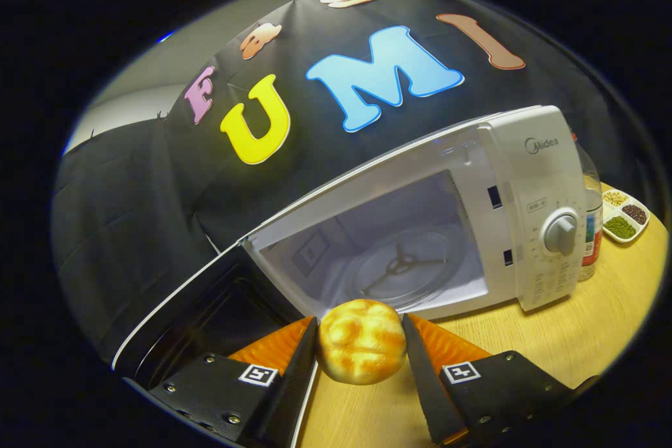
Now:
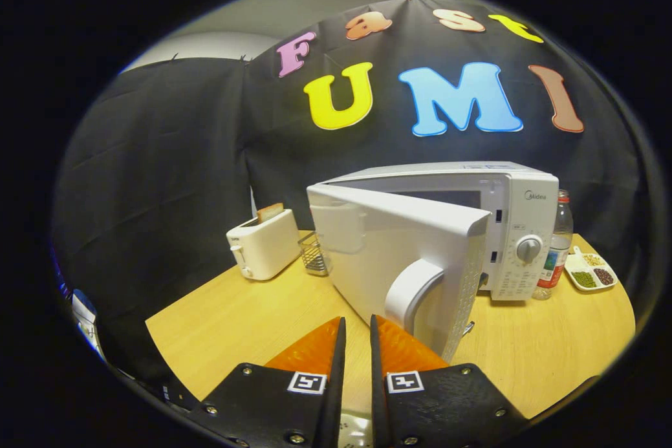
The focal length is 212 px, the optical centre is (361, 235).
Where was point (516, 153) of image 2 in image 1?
[472, 108]
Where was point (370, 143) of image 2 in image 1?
[306, 161]
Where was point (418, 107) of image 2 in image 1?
[340, 100]
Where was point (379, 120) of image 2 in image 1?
[305, 132]
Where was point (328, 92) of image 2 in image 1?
[243, 121]
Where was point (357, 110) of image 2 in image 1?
[278, 129]
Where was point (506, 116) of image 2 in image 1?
[440, 72]
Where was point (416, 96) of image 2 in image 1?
[333, 88]
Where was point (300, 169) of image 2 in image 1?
[250, 217]
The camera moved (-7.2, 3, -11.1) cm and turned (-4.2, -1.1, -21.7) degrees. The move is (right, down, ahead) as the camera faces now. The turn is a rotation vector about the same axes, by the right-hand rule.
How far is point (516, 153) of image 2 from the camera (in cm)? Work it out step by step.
Match in image 1: (472, 108)
Lens distortion: too large to triangulate
Depth ≈ 44.7 cm
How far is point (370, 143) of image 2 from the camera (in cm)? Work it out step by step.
Match in image 1: (306, 161)
Lens distortion: too large to triangulate
Depth ≈ 66.1 cm
